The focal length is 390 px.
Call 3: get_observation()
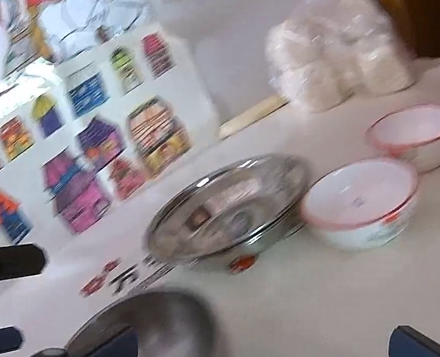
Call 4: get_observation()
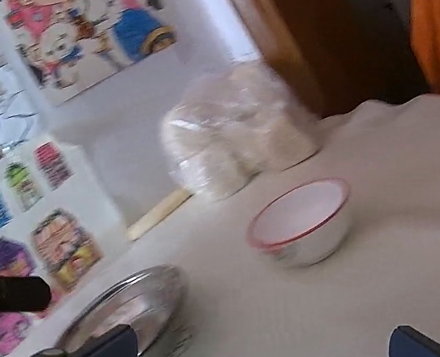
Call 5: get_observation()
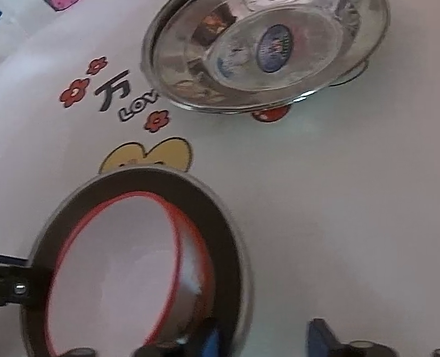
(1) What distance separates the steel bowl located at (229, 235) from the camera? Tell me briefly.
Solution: 0.162 m or so.
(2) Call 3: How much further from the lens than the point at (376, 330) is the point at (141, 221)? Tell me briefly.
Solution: 0.283 m more distance.
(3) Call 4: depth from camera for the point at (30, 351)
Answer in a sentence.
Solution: It's 0.436 m away.
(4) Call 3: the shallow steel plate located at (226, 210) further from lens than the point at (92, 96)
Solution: No
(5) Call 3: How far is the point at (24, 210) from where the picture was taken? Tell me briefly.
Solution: Estimated at 0.498 m.
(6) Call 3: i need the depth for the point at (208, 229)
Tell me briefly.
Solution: Depth: 0.385 m.
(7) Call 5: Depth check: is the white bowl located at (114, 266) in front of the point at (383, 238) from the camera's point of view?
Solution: Yes
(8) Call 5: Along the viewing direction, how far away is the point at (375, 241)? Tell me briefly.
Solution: Looks like 0.190 m.
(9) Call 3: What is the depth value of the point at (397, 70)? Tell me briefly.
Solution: 0.493 m.
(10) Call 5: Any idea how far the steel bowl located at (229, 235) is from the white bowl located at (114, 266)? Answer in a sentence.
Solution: They're about 0.049 m apart.
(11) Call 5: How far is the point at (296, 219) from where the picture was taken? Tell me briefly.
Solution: 0.211 m or so.
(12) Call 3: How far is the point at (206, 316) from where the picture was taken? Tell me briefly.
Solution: 0.204 m from the camera.
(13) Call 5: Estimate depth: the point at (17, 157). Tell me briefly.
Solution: Somewhere near 0.325 m.
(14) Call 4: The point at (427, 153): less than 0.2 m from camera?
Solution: No
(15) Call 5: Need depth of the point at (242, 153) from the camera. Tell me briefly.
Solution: Depth: 0.242 m.
